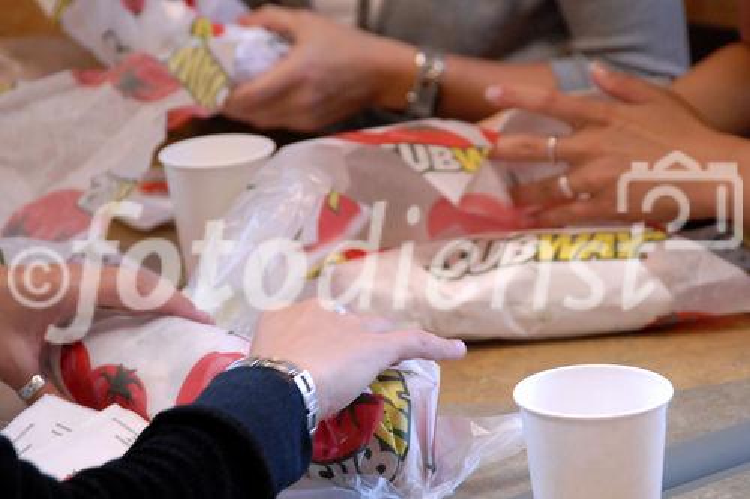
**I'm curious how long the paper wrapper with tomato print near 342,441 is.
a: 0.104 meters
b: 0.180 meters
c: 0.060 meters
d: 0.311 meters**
d

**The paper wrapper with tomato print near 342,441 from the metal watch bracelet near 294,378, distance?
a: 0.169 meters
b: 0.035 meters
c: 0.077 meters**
c

